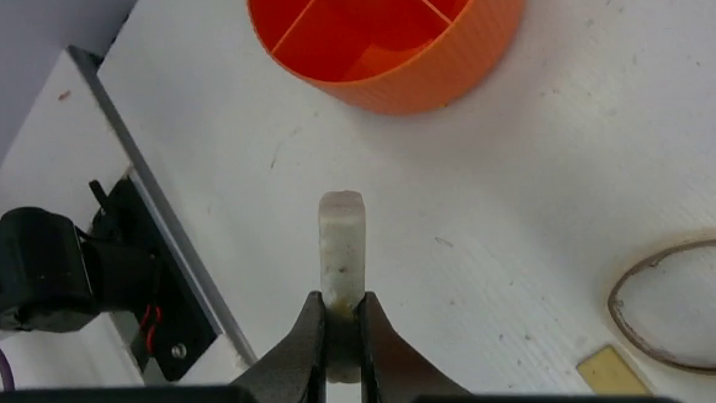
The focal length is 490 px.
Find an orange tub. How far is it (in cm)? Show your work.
Location: (394, 21)
Opposite edges: (253, 22), (518, 22)
Apparent span = 518 - 253 = 265 px
Real span ≈ 15.1 cm
Depth = focal length · real span / apparent span = 490 · 15.1 / 265 = 27.9 cm
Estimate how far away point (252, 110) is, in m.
0.409
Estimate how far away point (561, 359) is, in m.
0.276
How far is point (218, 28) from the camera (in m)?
0.434
